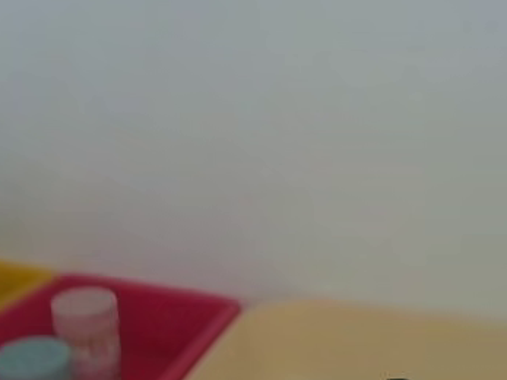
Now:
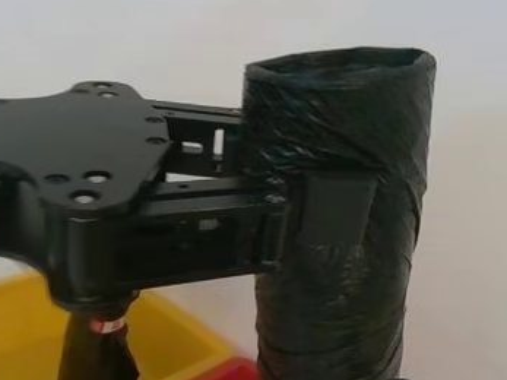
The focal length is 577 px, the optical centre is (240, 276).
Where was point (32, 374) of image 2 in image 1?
out of view
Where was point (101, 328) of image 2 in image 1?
out of view
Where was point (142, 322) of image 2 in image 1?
out of view
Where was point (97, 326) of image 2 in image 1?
out of view
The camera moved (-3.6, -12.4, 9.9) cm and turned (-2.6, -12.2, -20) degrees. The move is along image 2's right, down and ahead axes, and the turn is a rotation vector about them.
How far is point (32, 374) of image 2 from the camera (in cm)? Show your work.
Match in image 1: out of view, so can't triangulate
Depth by eye ≈ 47.0 cm
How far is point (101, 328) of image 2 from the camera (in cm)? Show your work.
Match in image 1: out of view, so can't triangulate
Depth by eye ≈ 40.4 cm
